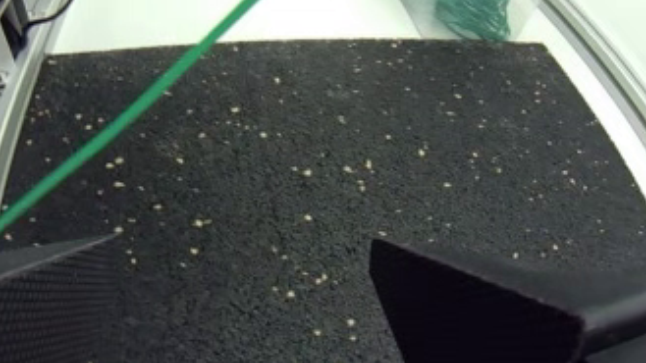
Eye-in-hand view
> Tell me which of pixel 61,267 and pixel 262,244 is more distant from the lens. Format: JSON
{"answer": "pixel 262,244"}
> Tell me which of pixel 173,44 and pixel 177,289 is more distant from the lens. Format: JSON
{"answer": "pixel 173,44"}
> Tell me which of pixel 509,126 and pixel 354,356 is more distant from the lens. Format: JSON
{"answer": "pixel 509,126"}
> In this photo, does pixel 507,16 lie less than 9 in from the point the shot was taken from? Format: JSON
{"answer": false}
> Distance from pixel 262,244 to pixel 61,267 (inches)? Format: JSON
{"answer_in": 9.1}
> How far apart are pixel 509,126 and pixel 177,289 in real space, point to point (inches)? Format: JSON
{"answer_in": 12.9}
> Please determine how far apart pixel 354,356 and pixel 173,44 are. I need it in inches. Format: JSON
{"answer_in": 13.0}
